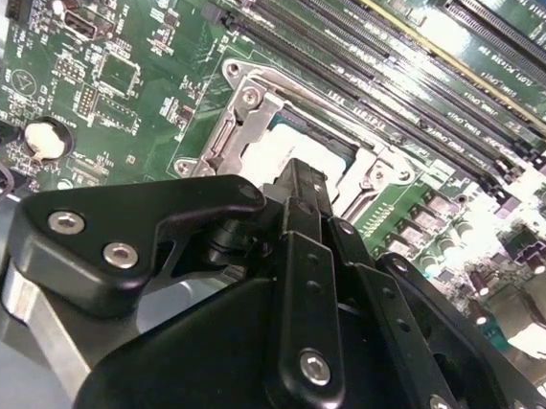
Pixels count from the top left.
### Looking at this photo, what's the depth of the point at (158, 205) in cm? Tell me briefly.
Looks like 9 cm.

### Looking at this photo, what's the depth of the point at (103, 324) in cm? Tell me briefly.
Looks like 7 cm.

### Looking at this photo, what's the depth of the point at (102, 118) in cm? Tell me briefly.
Looks like 19 cm.

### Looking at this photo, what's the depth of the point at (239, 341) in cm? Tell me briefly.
Looks like 7 cm.

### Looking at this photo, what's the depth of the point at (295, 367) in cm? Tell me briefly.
Looks like 6 cm.

